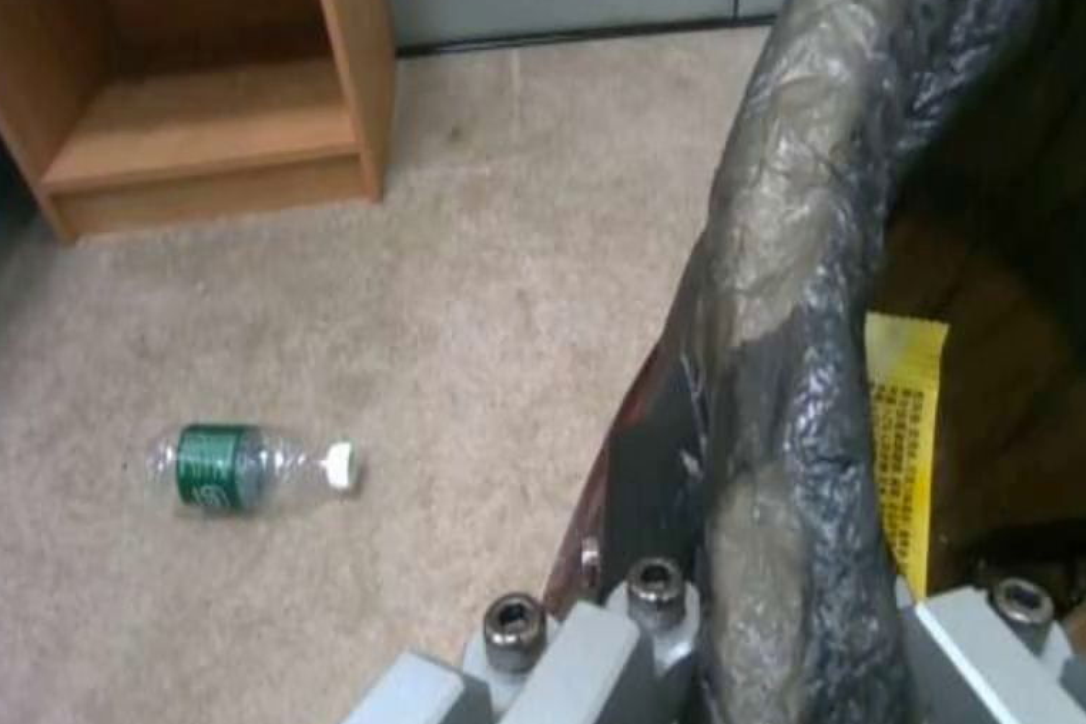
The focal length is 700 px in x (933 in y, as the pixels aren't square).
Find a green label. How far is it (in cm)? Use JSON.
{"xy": [207, 448], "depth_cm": 60.0}
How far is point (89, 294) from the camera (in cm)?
79.5
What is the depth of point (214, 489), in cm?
60.1
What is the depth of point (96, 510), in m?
0.635
